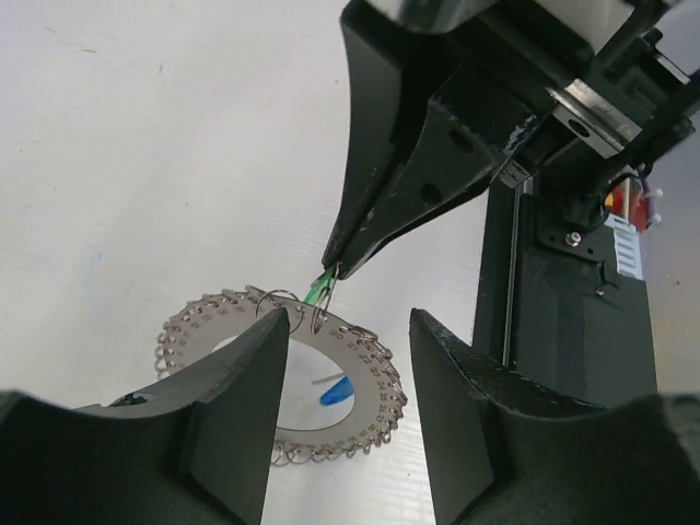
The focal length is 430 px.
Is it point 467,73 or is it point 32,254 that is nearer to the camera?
point 467,73

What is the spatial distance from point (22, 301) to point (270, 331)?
0.903ft

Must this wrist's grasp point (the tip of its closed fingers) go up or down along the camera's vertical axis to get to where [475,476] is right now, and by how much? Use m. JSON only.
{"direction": "down", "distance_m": 0.018}

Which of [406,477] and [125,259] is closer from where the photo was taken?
[406,477]

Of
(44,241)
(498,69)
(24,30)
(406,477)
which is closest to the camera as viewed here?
(498,69)

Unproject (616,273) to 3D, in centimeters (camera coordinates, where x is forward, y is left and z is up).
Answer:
(41.0, -25.5, -0.5)

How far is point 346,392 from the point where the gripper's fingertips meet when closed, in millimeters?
176

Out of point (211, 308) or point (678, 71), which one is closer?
point (211, 308)

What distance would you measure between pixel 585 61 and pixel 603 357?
339 mm

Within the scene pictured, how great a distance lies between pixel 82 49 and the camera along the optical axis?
41.0 cm

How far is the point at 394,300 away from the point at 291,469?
15.0cm

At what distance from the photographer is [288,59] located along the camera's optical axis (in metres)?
0.458

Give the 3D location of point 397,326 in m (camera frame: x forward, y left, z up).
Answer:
(0.348, -0.037, -0.046)

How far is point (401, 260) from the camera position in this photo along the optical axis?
0.375 meters

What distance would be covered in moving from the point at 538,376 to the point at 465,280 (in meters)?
0.099

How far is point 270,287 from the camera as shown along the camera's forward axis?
341mm

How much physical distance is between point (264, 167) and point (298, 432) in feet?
0.755

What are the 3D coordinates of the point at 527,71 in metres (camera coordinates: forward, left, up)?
(0.096, -0.040, 0.045)

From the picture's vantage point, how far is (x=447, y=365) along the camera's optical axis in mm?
94

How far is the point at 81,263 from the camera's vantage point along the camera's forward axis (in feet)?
1.045

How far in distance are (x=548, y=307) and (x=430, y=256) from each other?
115 millimetres

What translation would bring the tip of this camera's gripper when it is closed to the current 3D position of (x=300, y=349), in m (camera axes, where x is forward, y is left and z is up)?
(0.174, 0.037, -0.043)

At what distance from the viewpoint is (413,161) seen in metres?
0.135

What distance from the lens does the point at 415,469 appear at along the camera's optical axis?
301 millimetres

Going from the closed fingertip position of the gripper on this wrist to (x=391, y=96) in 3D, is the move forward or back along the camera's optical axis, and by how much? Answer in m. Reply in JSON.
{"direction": "back", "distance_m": 0.029}

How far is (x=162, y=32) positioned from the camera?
17.37 inches

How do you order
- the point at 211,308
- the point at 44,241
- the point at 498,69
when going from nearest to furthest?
the point at 498,69 < the point at 211,308 < the point at 44,241
